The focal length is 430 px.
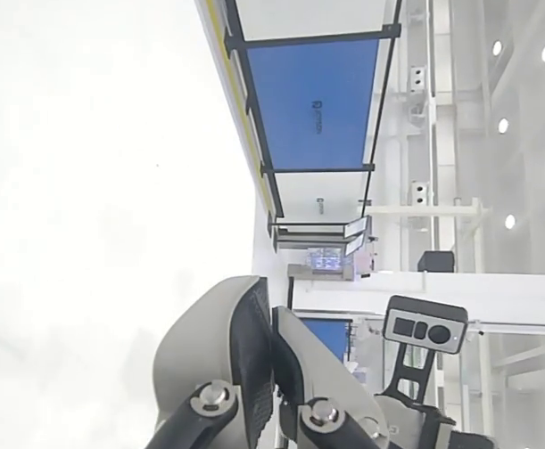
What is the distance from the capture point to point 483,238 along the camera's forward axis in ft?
16.23

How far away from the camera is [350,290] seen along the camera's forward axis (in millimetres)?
3842

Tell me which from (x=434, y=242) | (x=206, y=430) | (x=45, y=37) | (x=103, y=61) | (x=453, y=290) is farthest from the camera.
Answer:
(x=434, y=242)

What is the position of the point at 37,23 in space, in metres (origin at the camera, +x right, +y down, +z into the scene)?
(-0.126, -0.106, 0.240)

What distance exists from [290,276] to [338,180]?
1130 mm

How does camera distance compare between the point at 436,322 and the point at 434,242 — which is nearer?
the point at 436,322

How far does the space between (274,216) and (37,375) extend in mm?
4010

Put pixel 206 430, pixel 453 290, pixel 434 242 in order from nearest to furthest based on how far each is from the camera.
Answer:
1. pixel 206 430
2. pixel 453 290
3. pixel 434 242

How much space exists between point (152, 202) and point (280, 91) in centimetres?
267.1

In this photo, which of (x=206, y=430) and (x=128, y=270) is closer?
(x=206, y=430)

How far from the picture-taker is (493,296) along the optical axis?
10.459ft

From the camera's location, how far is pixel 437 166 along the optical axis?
5.35m

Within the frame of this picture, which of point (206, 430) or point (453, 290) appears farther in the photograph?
point (453, 290)

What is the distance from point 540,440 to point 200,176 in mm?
4516

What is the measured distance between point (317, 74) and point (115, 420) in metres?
2.71

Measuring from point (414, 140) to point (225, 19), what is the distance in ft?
11.34

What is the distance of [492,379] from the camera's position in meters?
4.46

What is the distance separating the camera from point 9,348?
7.73 inches

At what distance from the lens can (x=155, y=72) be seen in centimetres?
38.8

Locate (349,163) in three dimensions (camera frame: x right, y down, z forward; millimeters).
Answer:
(620, -471, 3445)

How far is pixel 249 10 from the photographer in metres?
2.46

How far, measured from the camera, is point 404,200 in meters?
5.21

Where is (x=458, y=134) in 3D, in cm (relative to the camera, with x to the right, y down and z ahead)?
(229.9, -107.9, 534.7)
